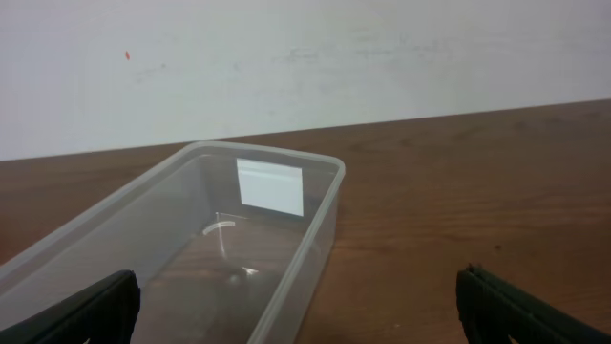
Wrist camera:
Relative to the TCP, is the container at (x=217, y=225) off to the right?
Nope.

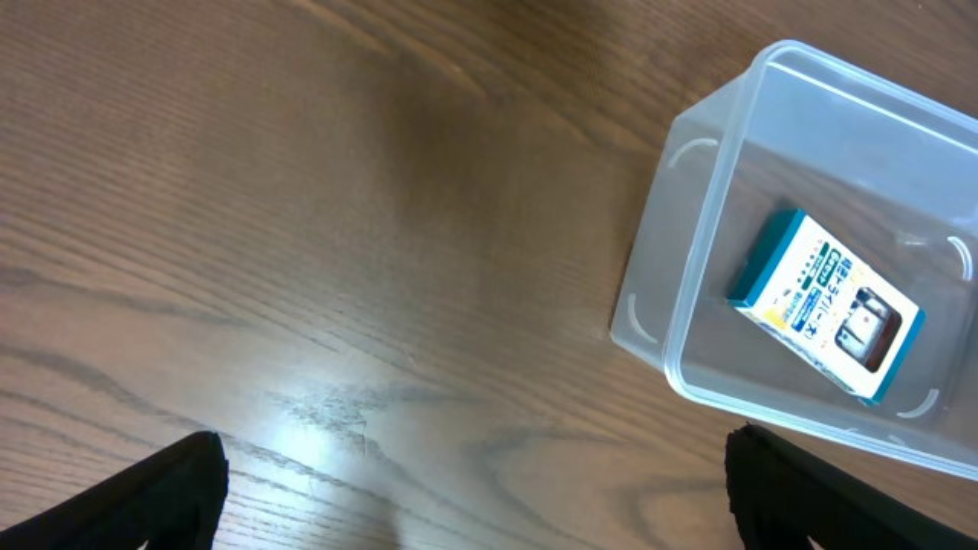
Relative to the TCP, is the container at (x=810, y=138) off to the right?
Yep.

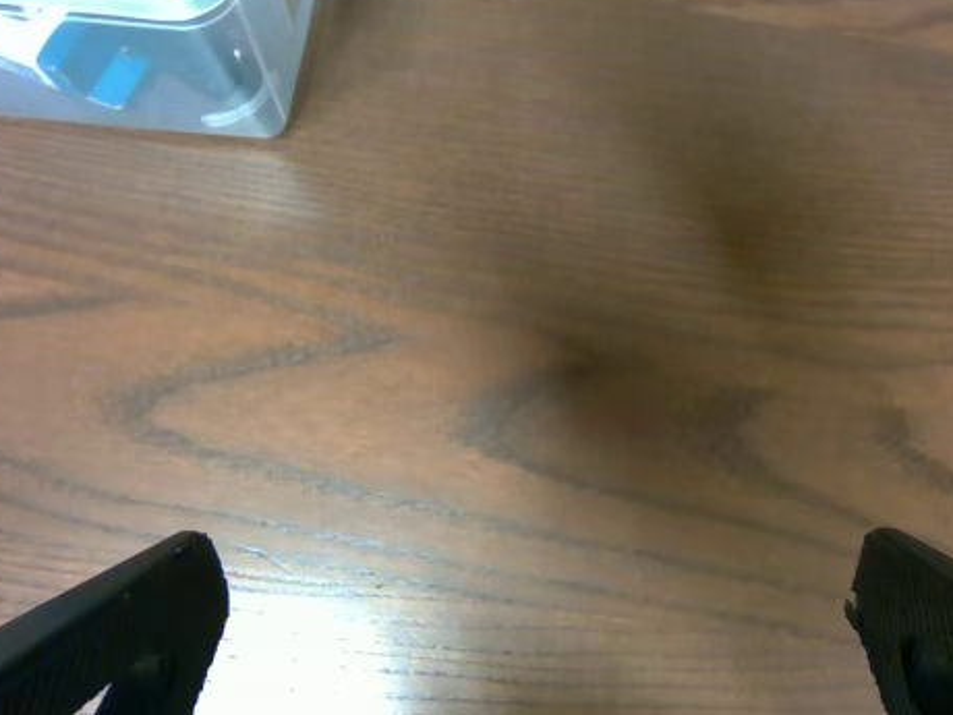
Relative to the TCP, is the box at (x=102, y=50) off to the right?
Nope.

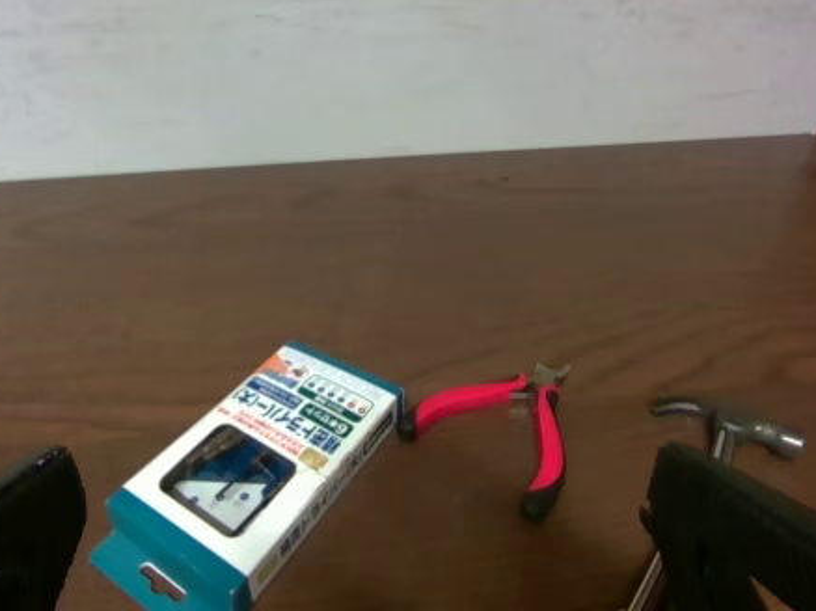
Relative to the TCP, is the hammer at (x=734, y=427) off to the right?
Yep.

